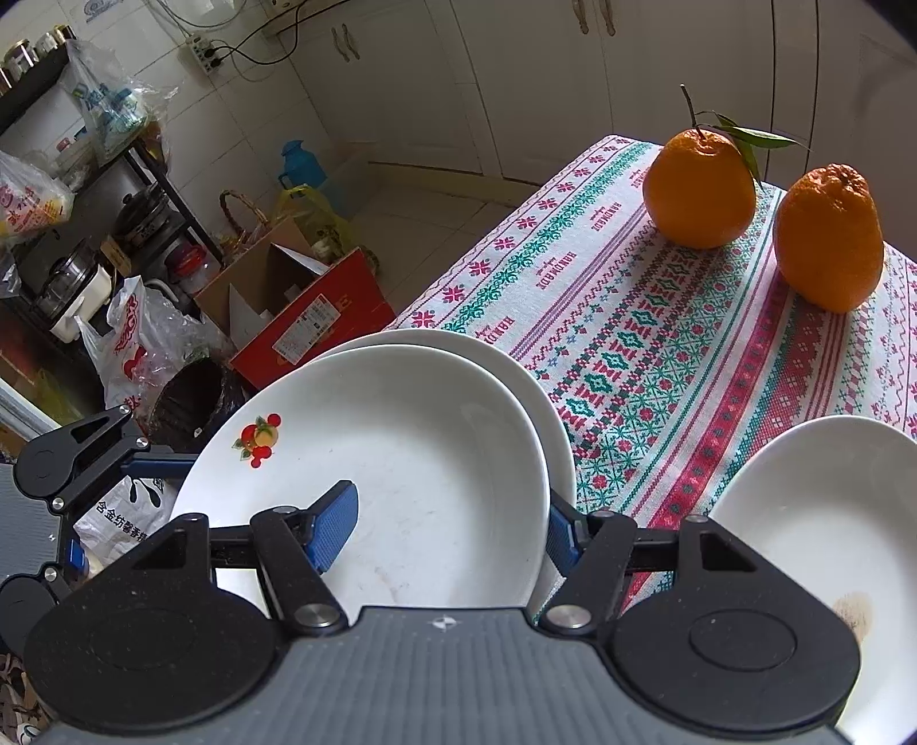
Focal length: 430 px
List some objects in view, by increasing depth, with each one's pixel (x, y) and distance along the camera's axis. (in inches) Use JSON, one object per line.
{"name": "orange fruit", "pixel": [699, 192], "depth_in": 7.9}
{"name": "white plastic bag", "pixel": [131, 512], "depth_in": 23.9}
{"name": "red cardboard box", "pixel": [313, 313], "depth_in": 28.5}
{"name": "white plastic bag", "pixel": [150, 340], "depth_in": 34.7}
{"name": "metal cooking pot", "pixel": [144, 212], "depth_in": 39.3}
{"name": "yellow plastic bag", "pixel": [312, 212], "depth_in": 41.9}
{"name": "wicker basket", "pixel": [232, 248], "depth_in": 42.7}
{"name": "blue plastic jug", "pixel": [302, 167], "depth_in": 51.5}

